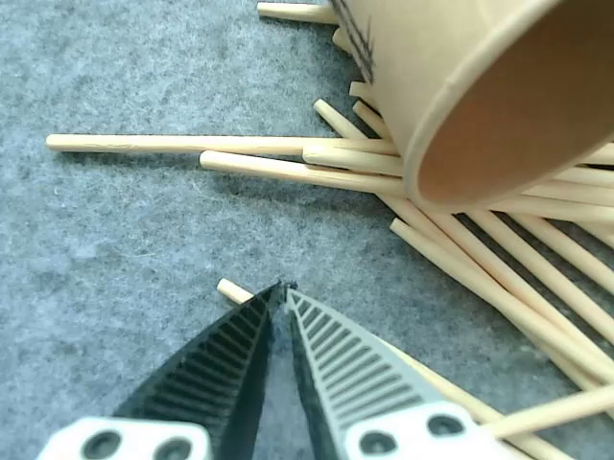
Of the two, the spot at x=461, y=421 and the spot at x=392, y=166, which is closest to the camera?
The spot at x=461, y=421 is the nearer one.

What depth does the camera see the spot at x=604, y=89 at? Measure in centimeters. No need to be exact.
Its depth is about 11 cm.

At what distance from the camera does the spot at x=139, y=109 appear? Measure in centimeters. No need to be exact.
Depth: 15 cm.

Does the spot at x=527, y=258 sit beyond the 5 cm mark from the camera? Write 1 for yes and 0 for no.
1

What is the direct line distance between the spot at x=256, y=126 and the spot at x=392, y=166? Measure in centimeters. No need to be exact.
roughly 5 cm

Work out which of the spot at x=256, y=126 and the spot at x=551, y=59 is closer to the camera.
The nearer one is the spot at x=551, y=59.

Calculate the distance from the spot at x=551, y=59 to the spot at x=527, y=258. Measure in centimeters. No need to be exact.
approx 6 cm

